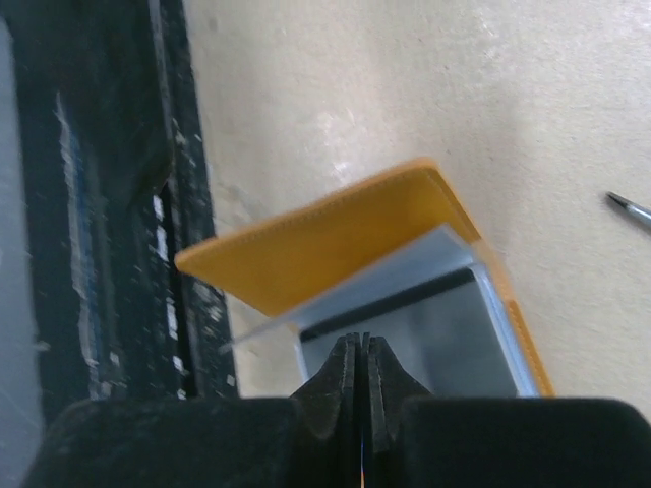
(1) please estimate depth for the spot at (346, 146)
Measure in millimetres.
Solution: 224 millimetres
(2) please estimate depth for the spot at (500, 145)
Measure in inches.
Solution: 7.5 inches
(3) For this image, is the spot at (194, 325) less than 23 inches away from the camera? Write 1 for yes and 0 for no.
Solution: 1
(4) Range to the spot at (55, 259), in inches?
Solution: 11.8 inches
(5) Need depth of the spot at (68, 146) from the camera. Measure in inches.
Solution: 11.9 inches
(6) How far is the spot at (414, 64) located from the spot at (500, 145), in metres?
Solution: 0.059 metres
